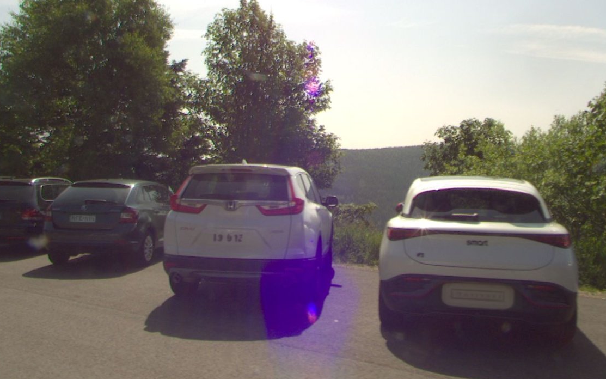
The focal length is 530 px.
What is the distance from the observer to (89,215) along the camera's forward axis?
8719mm

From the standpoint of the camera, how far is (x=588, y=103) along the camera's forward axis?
409 inches

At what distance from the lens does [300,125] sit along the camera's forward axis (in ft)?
69.8

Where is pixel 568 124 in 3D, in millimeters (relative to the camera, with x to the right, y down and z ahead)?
(6046, -1422, 12083)

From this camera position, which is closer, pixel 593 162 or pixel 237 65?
pixel 593 162

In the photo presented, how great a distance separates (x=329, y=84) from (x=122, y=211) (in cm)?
1229

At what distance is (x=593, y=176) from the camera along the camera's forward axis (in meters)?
11.4

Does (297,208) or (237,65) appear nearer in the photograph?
(297,208)

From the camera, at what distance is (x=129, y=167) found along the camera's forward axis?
61.0 ft

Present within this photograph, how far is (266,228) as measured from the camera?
594cm

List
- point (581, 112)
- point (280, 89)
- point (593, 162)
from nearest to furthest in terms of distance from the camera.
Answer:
point (593, 162) → point (581, 112) → point (280, 89)

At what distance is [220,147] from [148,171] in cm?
285

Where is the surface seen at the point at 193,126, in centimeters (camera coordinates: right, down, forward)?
(-409, -228, 1976)

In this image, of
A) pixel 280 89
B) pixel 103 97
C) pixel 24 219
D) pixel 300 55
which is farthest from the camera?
pixel 300 55

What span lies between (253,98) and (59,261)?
1107cm

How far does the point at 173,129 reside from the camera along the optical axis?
2218 cm

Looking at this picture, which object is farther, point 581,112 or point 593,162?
point 581,112

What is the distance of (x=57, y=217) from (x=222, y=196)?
352cm

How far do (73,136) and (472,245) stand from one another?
18399mm

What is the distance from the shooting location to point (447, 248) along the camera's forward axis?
4772 millimetres

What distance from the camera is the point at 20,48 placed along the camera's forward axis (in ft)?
55.3

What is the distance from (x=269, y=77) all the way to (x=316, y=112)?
2.28 metres

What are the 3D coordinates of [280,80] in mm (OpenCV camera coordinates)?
(-886, -3991, 20242)
